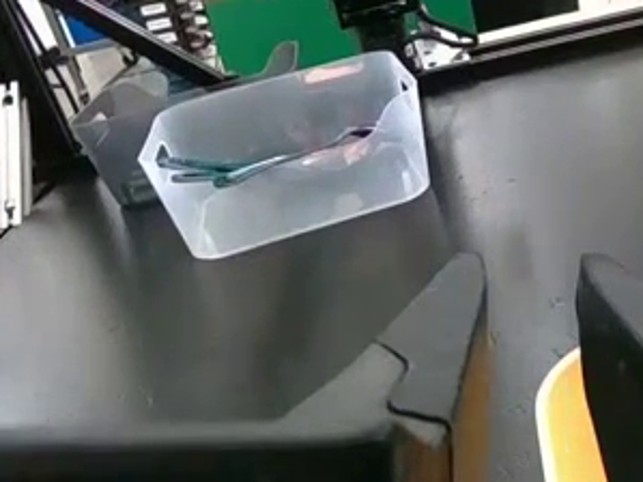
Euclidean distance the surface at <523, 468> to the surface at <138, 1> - 82.6 inches.
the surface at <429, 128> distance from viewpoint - 24.7 inches.
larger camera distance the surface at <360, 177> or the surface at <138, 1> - The surface at <138, 1>.
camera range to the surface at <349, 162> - 19.3 inches.
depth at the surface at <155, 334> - 17.8 inches.
